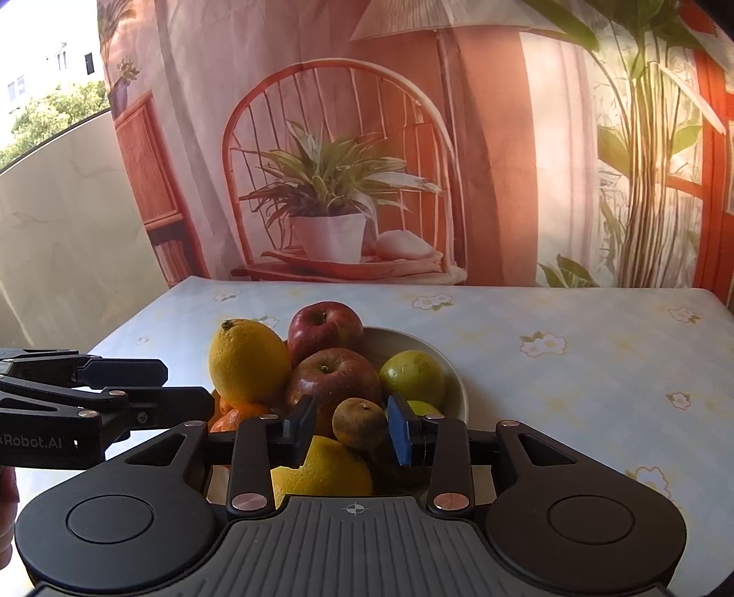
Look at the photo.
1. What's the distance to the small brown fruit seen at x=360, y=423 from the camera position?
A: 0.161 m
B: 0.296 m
A
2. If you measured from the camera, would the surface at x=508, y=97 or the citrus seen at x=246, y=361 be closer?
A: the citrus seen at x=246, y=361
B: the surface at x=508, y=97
A
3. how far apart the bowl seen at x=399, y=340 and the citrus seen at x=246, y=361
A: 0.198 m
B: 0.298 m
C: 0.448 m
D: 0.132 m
D
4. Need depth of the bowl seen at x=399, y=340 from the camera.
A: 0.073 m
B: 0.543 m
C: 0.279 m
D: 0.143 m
C
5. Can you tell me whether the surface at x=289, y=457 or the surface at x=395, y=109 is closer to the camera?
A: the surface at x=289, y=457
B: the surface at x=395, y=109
A
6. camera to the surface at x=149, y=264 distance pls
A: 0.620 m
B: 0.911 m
B
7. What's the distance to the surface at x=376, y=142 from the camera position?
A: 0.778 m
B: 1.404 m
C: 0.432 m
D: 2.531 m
C
